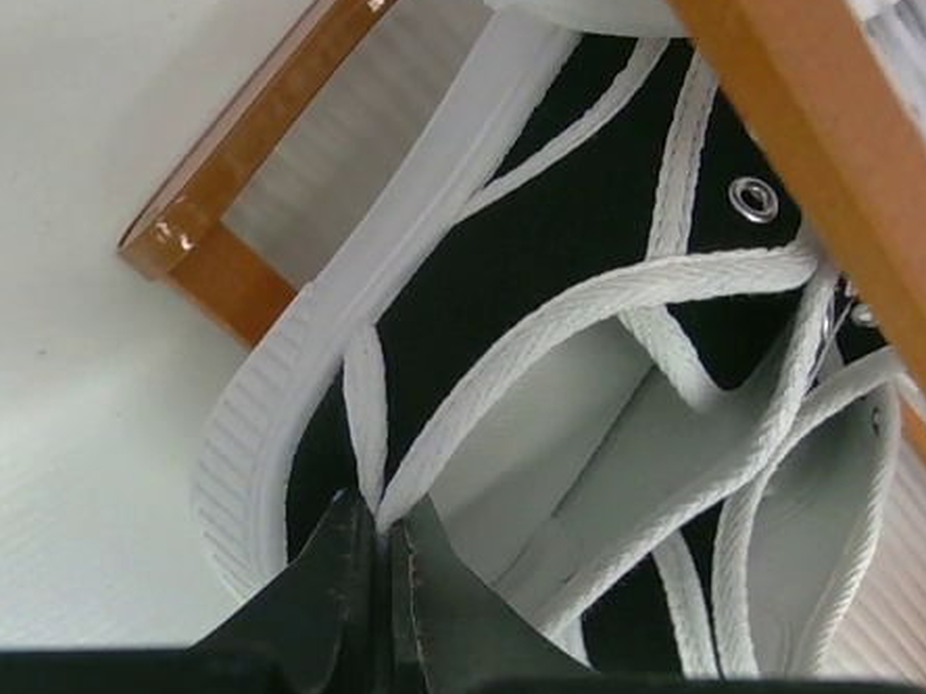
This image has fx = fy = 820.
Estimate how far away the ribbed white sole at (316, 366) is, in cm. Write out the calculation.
True size ≈ 12.0 cm
Endpoints: (211, 557), (512, 13)
Apparent size = √((512 − 211)² + (557 − 13)²) = 622 px
Distance = focal length × true size / apparent size = 820 × 12.0 / 622 = 15.8 cm
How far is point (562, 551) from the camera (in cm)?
16.7
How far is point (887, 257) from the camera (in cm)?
11.9
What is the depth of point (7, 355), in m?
0.207
